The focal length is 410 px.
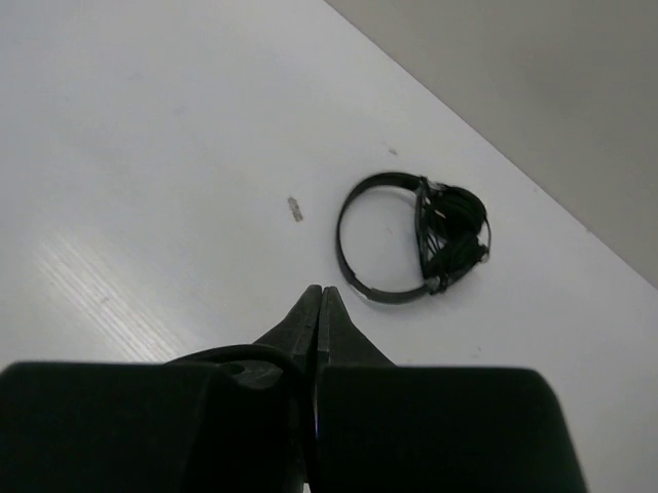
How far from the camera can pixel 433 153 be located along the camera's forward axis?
554 mm

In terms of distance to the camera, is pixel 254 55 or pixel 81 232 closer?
pixel 81 232

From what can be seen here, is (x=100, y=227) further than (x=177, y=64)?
No

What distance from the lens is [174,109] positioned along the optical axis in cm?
45.5

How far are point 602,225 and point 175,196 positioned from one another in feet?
1.87

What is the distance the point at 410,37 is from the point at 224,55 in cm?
26.1

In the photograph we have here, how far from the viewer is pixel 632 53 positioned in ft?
1.39

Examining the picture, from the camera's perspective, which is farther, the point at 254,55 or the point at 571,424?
the point at 254,55

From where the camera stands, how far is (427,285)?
0.41m

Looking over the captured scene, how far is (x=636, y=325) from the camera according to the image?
21.34 inches

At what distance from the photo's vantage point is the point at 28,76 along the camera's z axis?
41.7 cm

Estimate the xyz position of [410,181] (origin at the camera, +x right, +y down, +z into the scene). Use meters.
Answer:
(0.085, -0.073, 0.473)

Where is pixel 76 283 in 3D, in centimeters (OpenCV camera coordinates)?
(-23.0, 3.6, 35.1)

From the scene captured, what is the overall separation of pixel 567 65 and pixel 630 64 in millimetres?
63

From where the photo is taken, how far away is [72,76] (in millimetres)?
432

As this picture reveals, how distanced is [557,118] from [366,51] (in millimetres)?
284

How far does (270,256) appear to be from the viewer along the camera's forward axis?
0.42m
